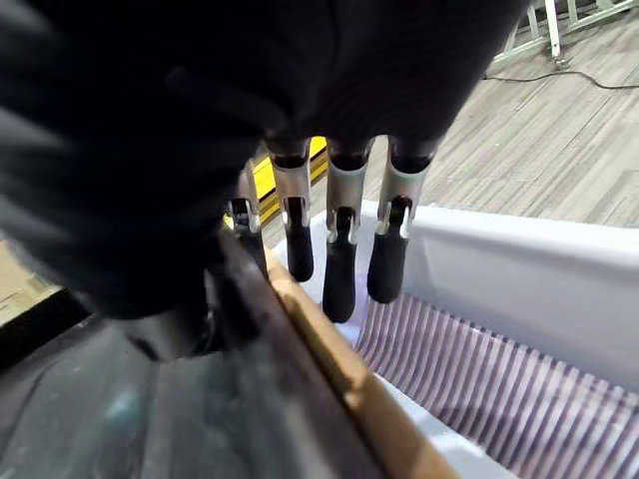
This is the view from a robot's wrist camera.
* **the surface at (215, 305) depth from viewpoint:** 10.5 cm
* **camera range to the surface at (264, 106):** 6.0 cm
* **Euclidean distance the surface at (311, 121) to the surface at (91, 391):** 20.4 cm
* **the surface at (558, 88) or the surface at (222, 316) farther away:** The surface at (558, 88)
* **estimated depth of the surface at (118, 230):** 6.3 cm
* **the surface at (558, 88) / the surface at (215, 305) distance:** 128.1 cm
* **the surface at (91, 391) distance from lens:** 18.8 cm
